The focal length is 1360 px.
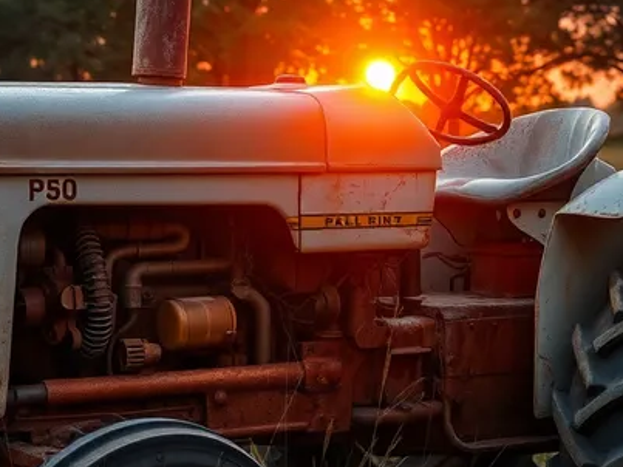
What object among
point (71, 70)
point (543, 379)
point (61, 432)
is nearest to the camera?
point (61, 432)

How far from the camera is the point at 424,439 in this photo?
439 cm

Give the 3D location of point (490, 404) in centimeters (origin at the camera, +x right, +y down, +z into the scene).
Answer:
(58, 55, 445)

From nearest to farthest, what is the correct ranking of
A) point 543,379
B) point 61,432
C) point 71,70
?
point 61,432 → point 543,379 → point 71,70

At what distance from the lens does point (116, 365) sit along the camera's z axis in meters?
3.82

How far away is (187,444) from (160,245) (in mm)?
675

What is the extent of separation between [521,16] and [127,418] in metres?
40.0

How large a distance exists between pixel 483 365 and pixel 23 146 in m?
1.72

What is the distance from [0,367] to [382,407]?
128 centimetres

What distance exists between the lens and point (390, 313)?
4.31 metres

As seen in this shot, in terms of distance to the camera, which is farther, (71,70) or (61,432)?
(71,70)

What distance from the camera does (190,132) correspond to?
3.71m

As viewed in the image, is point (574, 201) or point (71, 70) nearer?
point (574, 201)

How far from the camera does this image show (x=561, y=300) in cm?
432

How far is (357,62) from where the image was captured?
40819 millimetres

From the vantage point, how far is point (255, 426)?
158 inches

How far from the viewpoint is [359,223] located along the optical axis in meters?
4.00

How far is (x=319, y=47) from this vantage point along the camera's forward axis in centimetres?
4214

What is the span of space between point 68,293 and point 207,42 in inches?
1542

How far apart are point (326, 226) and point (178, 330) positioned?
1.73 feet

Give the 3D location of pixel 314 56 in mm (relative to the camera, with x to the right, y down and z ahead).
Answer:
(96, -5487, 41990)

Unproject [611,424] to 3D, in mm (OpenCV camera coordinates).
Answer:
(860, 547, 3924)

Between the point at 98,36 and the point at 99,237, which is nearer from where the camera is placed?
the point at 99,237
